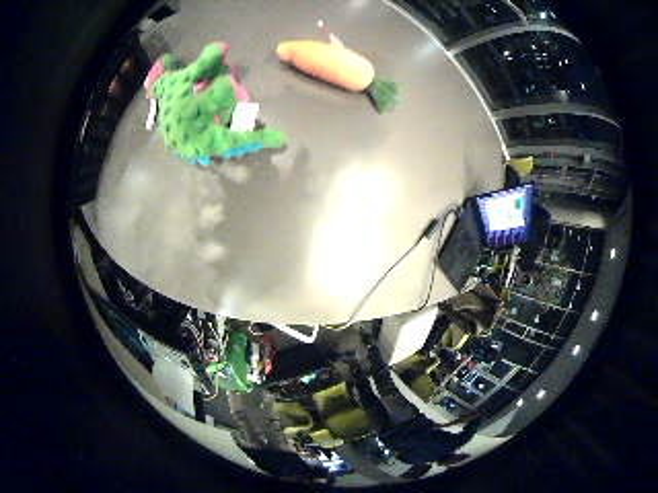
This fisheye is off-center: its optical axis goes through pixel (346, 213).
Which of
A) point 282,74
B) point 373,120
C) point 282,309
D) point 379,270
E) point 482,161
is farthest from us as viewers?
point 482,161

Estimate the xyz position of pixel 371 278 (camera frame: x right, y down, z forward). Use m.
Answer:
(0.048, 0.152, 0.301)

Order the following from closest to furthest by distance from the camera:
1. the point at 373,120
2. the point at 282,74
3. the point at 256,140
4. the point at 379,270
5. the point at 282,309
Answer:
1. the point at 256,140
2. the point at 282,74
3. the point at 282,309
4. the point at 373,120
5. the point at 379,270

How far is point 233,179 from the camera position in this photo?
18.1 centimetres

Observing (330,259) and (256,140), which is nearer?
(256,140)

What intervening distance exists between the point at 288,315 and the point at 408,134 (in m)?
0.436

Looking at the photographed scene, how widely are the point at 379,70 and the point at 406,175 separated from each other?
0.241 m

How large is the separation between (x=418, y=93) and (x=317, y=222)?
0.394m

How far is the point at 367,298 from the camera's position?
30.2 centimetres

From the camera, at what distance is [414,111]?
31.2cm

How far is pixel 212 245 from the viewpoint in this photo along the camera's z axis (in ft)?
0.565

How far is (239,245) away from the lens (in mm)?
191

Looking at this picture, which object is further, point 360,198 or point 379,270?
point 379,270

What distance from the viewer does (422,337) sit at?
1095 millimetres

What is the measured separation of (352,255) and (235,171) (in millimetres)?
236

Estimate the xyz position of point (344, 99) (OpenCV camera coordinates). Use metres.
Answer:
(-0.007, -0.187, 0.238)

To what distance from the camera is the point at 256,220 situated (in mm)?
200

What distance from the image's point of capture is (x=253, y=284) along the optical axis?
0.663 feet

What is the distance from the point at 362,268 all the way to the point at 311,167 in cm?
21.0

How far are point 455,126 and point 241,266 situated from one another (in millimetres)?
647

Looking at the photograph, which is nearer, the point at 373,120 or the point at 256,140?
the point at 256,140

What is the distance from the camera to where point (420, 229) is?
0.353m

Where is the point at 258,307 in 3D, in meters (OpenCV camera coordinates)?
(-0.152, 0.172, 0.205)
